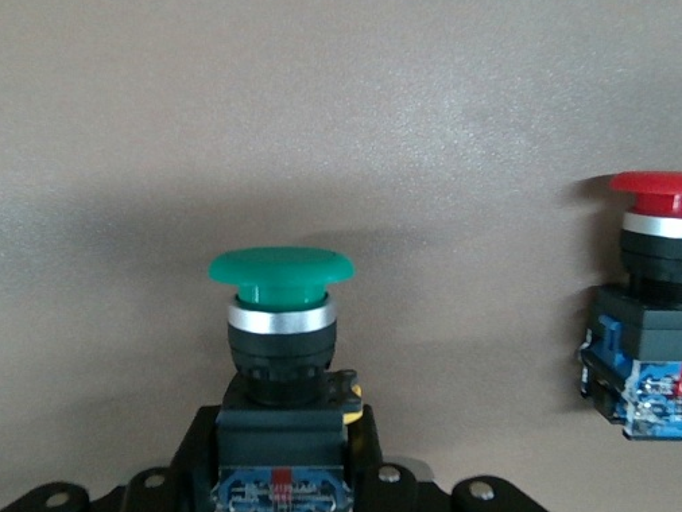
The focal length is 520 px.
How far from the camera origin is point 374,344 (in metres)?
0.174

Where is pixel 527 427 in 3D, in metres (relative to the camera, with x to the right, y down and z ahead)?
(0.063, 0.058, 0.181)

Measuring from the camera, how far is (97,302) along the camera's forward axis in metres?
0.169

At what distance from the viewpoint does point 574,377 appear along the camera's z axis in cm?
17.8

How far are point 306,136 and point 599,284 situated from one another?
107 mm

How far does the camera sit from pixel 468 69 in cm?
16.2

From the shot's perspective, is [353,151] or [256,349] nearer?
[256,349]

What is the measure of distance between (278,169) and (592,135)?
0.100m

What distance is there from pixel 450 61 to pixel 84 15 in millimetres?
115

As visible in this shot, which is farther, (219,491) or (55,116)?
(55,116)

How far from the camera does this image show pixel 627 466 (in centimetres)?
18.4

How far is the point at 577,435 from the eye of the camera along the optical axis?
0.182 meters

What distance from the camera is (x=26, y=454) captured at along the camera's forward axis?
0.176m

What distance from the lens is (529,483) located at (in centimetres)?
18.4

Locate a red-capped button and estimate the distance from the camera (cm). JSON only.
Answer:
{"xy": [677, 322], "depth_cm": 14.8}

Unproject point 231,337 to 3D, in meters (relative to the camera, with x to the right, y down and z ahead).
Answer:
(-0.029, 0.021, 0.136)

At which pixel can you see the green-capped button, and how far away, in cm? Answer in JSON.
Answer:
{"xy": [279, 305], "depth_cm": 13.0}

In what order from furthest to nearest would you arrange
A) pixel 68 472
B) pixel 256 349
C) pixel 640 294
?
pixel 68 472 → pixel 640 294 → pixel 256 349

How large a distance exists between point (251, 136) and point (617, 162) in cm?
11.7
